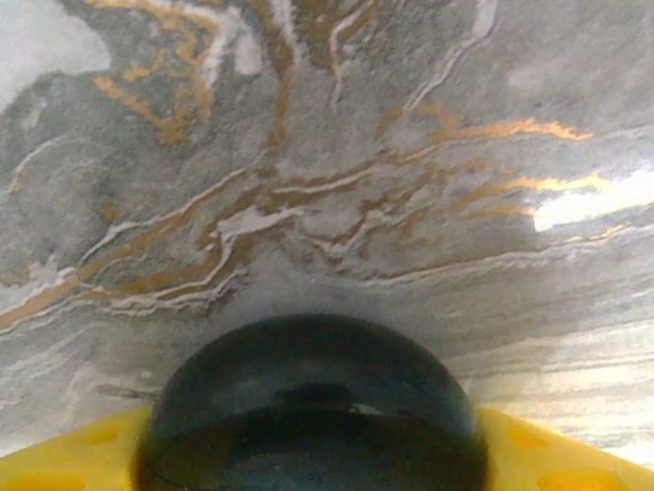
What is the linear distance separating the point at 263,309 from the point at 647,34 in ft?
0.202

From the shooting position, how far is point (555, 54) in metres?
0.068

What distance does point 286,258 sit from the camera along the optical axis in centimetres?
8.1

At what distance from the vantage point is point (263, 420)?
67 mm

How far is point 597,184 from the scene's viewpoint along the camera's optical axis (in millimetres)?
77

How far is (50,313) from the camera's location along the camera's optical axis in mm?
84

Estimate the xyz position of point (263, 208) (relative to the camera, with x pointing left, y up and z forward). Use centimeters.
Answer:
(0.9, 0.5, 7.7)

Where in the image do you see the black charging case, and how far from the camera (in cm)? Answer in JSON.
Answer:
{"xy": [310, 377], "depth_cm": 6.8}

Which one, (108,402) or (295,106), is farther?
(108,402)

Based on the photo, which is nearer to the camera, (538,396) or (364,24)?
(364,24)

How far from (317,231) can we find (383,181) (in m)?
0.011

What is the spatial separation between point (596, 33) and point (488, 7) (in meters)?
0.014

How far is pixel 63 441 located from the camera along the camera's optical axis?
0.246ft

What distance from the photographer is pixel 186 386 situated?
72mm

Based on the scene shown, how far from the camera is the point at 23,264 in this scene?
0.261 feet

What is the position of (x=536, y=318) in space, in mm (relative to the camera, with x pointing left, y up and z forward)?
(-32, -11, 88)

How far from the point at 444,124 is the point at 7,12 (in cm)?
5.5
